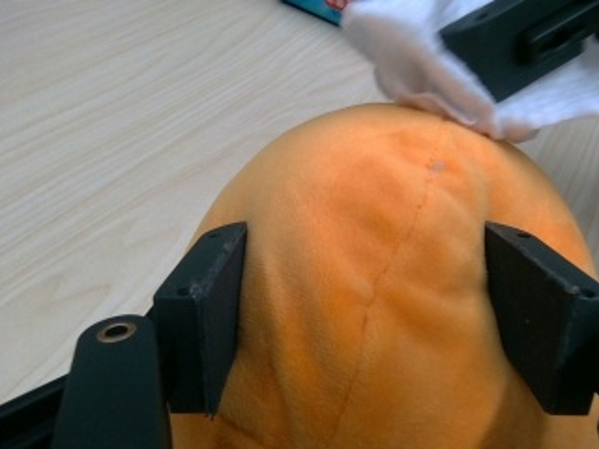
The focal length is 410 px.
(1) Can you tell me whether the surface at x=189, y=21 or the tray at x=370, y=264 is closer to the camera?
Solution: no tray visible
(2) Give a pixel on a wipe, and its distance along the optical axis in mm.
Solution: x=416, y=57, 101 mm
